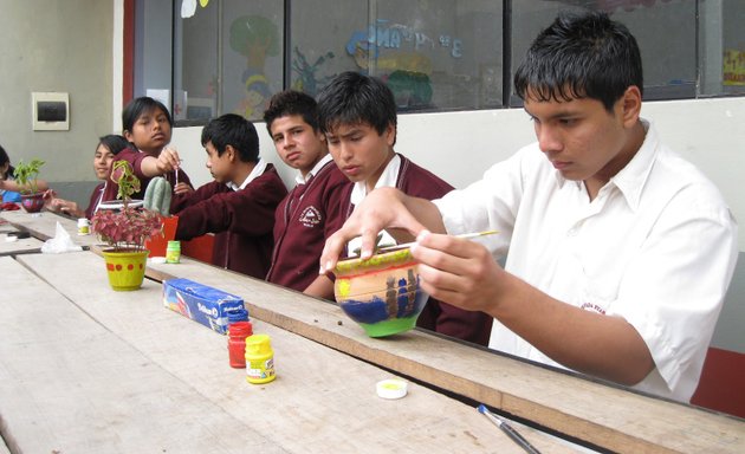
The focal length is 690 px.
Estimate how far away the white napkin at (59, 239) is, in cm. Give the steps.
Edges: (41, 248), (83, 249)
Physical size: about 15.8 cm
Apparent size = sqrt((83 - 41)^2 + (249 - 248)^2) = 42 px
Depth = focal length * physical size / apparent size = 690 * 15.8 / 42 = 259.6 cm
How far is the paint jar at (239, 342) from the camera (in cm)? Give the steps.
Edges: (240, 321), (240, 368)
Physical size: about 8.4 cm
Apparent size = 368 - 321 = 47 px
Depth = focal length * physical size / apparent size = 690 * 8.4 / 47 = 123.3 cm
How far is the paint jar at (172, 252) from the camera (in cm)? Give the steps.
Edges: (174, 240), (172, 263)
Physical size: about 7.8 cm
Apparent size = sqrt((174 - 172)^2 + (263 - 240)^2) = 23 px
Depth = focal length * physical size / apparent size = 690 * 7.8 / 23 = 234.0 cm
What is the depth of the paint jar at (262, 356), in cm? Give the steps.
Edges: (257, 333), (261, 384)
Physical size: about 8.4 cm
Apparent size = sqrt((261 - 257)^2 + (384 - 333)^2) = 51 px
Depth = focal length * physical size / apparent size = 690 * 8.4 / 51 = 113.6 cm
